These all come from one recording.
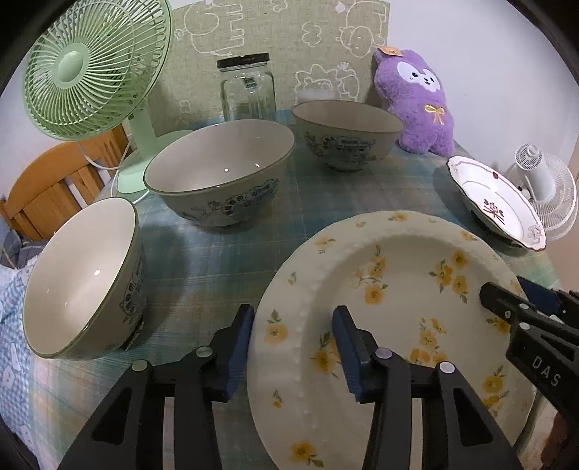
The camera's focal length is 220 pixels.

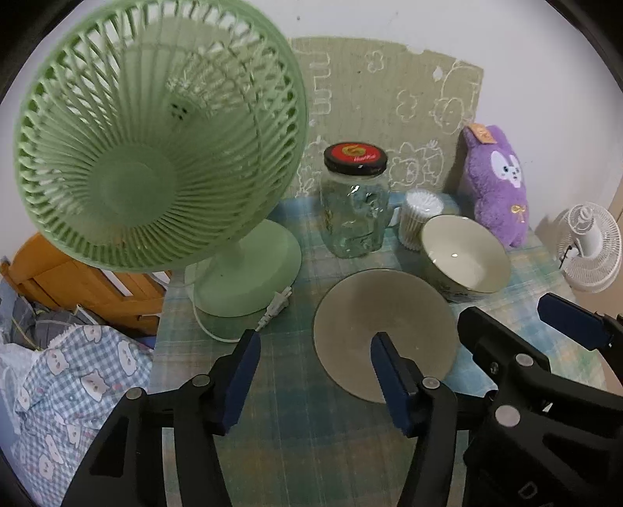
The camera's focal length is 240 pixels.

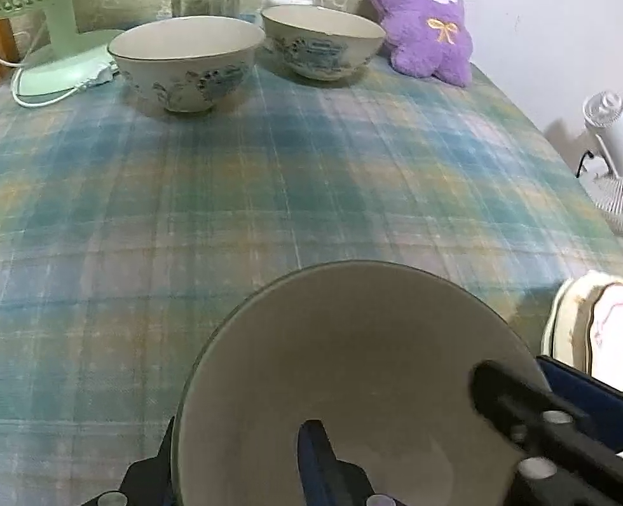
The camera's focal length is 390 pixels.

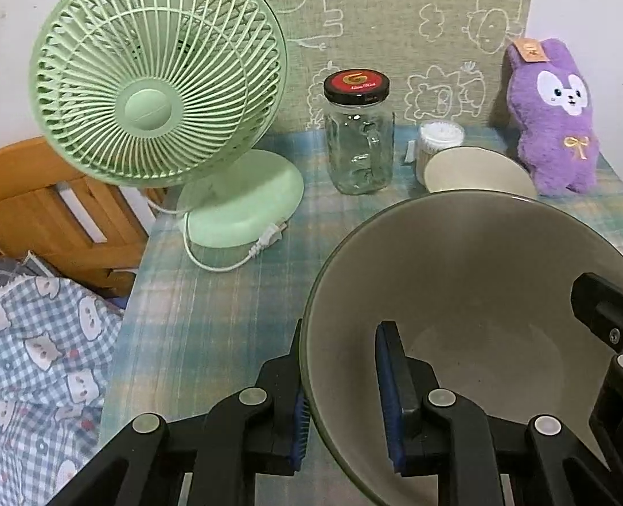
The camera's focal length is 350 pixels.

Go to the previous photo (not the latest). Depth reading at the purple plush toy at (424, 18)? Roughly 41.8 cm from the viewpoint.
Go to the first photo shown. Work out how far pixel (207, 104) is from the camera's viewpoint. Roughly 33.9 cm.
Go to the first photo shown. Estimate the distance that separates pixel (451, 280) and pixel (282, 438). Estimated: 15.0 cm.
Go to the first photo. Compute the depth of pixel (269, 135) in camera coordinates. Pixel (269, 135) sits about 17.9 cm away.
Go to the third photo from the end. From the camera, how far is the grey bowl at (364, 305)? Depth: 22.4 cm.
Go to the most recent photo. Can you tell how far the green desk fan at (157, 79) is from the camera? Somewhere near 20.1 cm.
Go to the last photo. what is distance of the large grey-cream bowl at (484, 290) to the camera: Around 13.6 cm.
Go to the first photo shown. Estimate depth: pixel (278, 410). The depth is 8.0 cm.
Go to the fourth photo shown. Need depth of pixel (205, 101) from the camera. 23.0 cm from the camera.
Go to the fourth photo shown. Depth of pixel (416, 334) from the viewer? I'd say 13.8 cm.
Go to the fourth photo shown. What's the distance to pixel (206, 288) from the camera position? It's about 37.4 cm away.
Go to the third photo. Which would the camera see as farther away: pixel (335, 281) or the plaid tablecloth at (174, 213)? The plaid tablecloth at (174, 213) is the more distant one.
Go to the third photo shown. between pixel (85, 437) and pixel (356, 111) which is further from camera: Pixel (356, 111), I'd say.
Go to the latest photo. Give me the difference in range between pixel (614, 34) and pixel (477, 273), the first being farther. The gap is 17.8 cm.
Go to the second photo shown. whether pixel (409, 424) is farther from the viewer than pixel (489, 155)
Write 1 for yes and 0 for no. 0
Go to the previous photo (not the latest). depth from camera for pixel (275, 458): Estimated at 11.1 cm.
